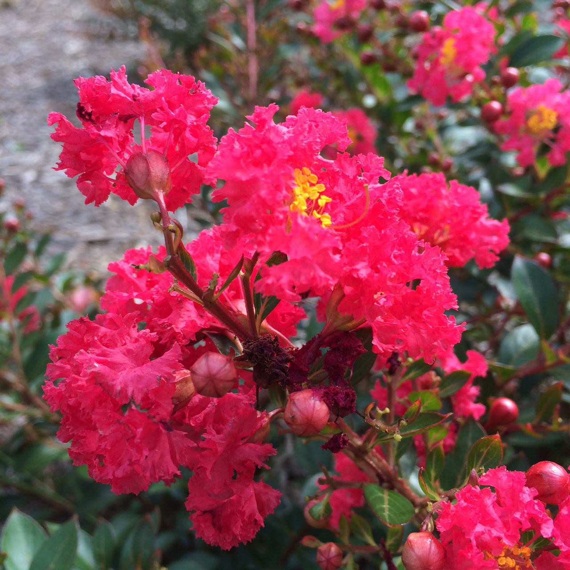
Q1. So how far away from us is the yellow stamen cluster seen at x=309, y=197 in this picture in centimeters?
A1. 16.2 centimeters.

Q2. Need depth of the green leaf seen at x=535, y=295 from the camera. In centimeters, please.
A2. 26.1 centimeters.

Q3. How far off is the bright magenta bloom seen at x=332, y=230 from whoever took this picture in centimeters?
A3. 15.7 centimeters.

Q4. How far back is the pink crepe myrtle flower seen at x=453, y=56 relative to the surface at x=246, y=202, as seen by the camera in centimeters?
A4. 15.6 centimeters.

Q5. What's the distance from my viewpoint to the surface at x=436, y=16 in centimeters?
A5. 38.5 centimeters.

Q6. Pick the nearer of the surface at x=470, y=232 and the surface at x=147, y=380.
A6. The surface at x=147, y=380.

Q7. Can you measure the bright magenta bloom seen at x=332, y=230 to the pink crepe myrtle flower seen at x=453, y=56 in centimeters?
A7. 18.1 centimeters.

